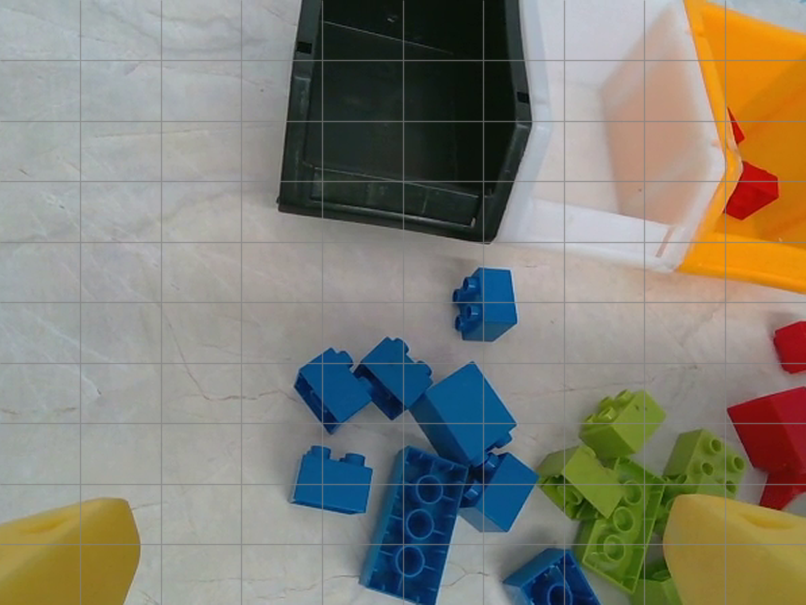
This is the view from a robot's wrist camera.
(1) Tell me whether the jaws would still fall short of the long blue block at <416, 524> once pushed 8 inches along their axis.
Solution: nope
